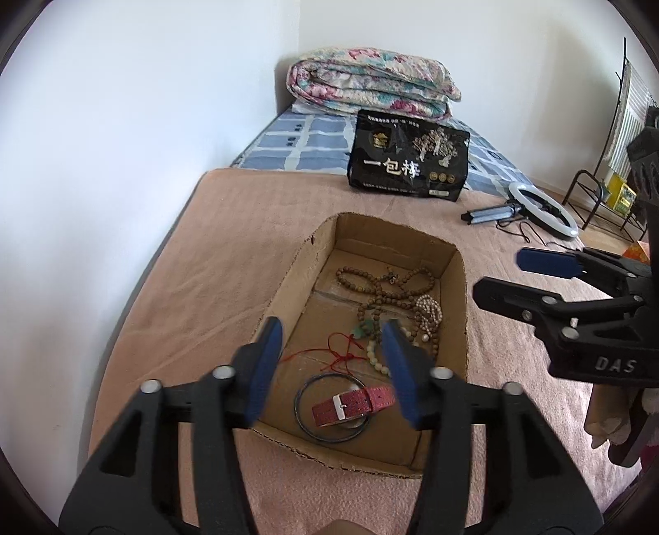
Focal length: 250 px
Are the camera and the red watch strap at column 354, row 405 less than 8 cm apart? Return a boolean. False
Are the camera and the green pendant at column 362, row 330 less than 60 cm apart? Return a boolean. True
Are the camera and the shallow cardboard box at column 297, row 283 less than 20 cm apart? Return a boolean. False
